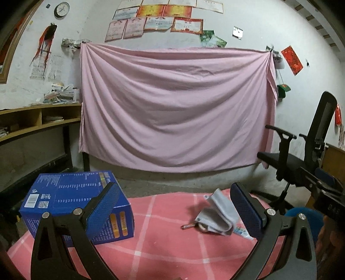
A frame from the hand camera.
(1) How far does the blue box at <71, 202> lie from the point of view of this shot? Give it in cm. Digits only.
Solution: 12.9
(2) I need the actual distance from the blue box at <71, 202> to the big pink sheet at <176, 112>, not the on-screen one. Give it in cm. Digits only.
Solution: 90.6
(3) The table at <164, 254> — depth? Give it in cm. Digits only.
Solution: 14.7
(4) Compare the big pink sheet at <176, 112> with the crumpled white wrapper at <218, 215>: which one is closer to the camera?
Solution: crumpled white wrapper
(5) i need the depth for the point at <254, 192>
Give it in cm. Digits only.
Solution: 98.2
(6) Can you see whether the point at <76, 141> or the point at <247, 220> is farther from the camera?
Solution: point at <76, 141>
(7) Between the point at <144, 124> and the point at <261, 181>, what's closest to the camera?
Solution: point at <144, 124>
